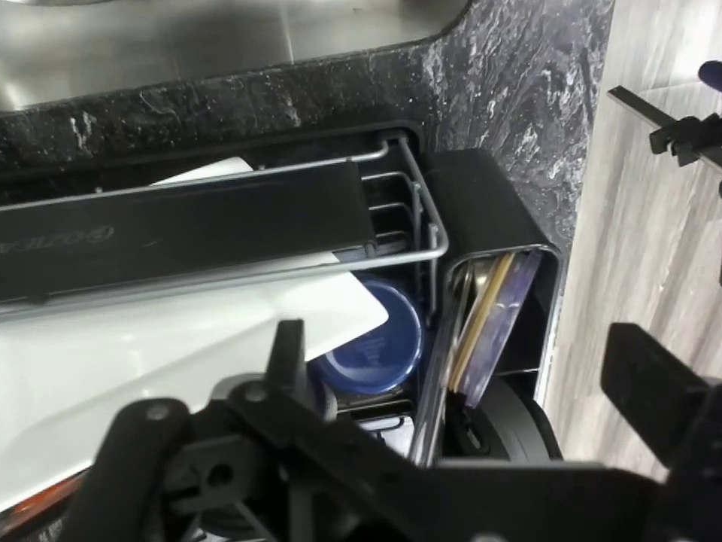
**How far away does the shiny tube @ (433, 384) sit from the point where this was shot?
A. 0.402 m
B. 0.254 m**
B

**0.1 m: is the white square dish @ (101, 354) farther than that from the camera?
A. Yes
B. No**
A

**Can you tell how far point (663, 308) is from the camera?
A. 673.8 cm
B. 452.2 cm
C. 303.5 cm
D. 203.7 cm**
D

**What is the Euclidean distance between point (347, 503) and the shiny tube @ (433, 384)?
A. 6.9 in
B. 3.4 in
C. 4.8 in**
A

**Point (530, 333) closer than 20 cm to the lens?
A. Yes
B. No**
B

